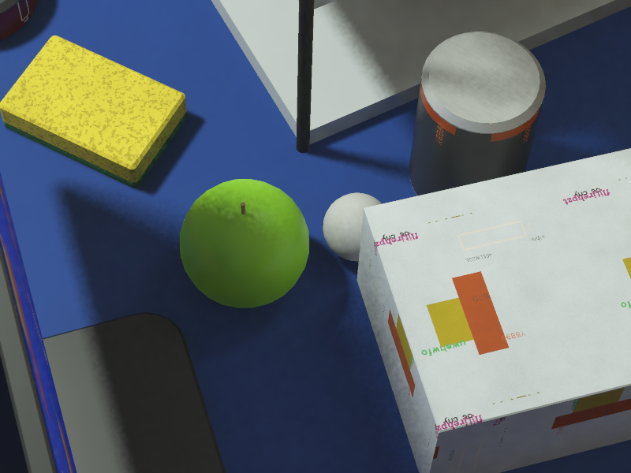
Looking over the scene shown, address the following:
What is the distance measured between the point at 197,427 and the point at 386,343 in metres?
0.122

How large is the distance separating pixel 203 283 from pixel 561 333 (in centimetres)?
21.4

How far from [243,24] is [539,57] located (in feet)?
0.669

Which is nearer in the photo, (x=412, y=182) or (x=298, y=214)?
(x=298, y=214)

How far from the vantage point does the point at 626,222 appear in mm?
892

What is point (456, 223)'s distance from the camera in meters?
0.889

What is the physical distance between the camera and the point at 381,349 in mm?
940

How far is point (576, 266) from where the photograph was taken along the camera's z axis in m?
0.877

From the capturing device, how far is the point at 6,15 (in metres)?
1.037

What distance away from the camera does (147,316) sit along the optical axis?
3.099 feet

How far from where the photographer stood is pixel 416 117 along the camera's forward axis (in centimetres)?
95.1

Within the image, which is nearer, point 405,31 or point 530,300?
point 530,300

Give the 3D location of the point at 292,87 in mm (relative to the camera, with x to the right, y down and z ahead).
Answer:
(-15, -99, 1024)

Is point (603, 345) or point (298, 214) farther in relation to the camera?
point (298, 214)

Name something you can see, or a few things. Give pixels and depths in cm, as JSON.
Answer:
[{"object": "sponge", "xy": [94, 111], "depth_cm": 100.0}]

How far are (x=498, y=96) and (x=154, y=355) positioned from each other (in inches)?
10.13

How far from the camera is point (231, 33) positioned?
1.066 m

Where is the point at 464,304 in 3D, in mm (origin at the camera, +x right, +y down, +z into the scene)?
(83, 38, 863)
